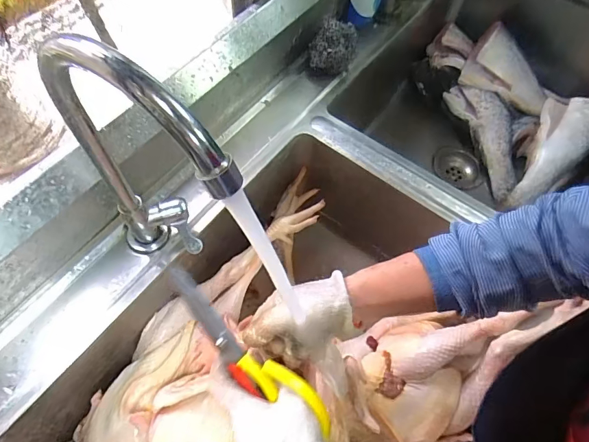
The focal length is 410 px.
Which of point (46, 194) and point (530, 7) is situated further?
point (530, 7)

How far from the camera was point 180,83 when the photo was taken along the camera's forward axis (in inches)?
18.92

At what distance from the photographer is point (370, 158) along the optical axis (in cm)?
56.4

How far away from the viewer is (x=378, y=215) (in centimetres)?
63.7

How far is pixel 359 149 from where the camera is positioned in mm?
569

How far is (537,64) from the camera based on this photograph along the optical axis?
0.923 metres

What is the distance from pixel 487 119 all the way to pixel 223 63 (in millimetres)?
586

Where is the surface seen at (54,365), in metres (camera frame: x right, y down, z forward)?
(-0.250, 0.150, 0.429)

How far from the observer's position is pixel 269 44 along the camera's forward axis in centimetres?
55.7

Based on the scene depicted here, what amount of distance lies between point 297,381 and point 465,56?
2.672 feet

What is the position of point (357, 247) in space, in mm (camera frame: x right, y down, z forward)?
(111, 46, 723)

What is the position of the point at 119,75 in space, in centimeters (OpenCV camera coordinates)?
(-9.0, -7.5, 21.3)

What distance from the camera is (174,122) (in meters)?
0.220

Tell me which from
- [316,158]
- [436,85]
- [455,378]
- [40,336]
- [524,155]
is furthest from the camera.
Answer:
[436,85]

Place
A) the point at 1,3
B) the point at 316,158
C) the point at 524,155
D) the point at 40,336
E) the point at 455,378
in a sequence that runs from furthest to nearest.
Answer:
the point at 524,155 → the point at 316,158 → the point at 455,378 → the point at 40,336 → the point at 1,3

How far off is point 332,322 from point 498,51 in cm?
70.2

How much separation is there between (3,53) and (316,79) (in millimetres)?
421

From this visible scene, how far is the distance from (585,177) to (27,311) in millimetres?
889

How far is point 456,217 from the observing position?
529 mm

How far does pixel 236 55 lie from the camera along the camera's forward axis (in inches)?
20.42

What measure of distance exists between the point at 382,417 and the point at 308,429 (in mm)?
193

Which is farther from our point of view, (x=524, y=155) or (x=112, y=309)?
(x=524, y=155)

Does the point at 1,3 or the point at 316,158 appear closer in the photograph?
the point at 1,3
